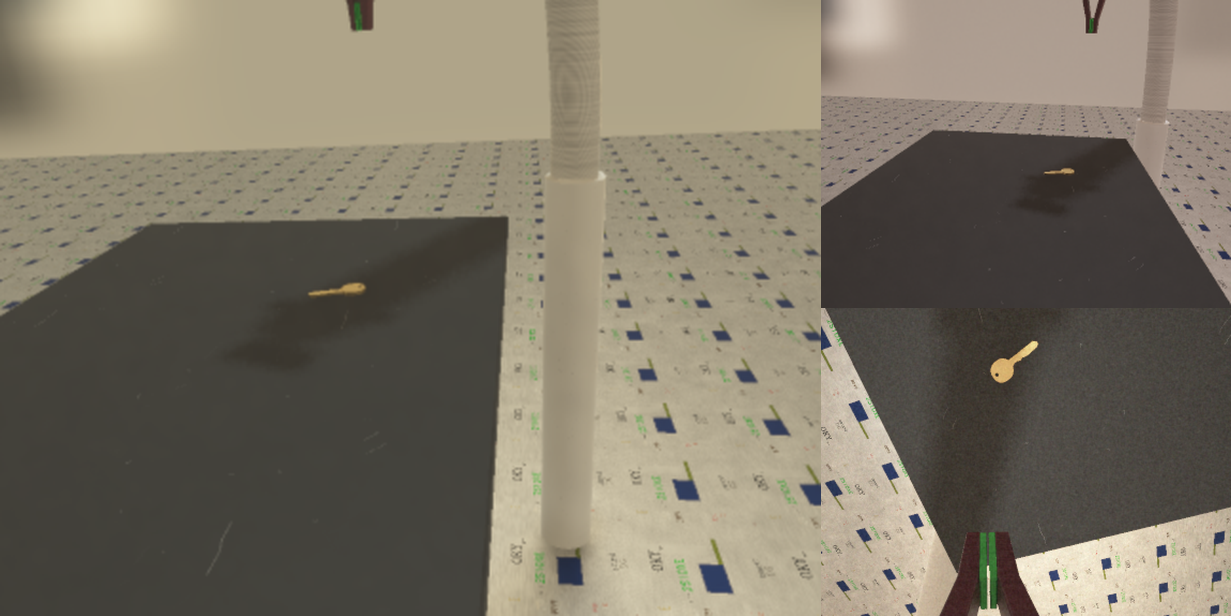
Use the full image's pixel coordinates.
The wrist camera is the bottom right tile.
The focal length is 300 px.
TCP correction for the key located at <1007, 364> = Right: 2.4 centimeters, up: 3.9 centimeters.
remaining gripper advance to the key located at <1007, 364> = 24.5 centimeters.
